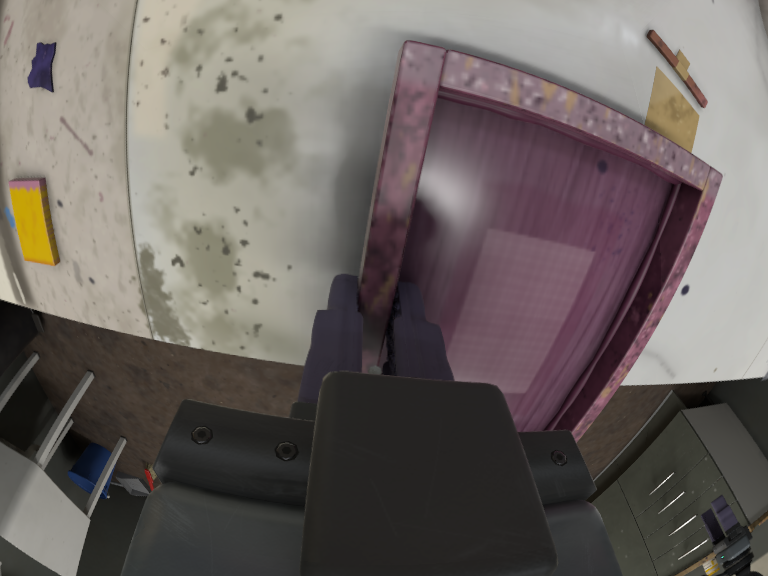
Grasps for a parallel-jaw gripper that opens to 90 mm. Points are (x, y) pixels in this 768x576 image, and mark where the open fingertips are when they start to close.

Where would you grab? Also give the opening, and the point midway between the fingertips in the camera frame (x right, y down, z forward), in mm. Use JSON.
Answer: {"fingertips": [[12, 218], [61, 222]], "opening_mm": 61, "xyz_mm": [-233, -45, 150]}

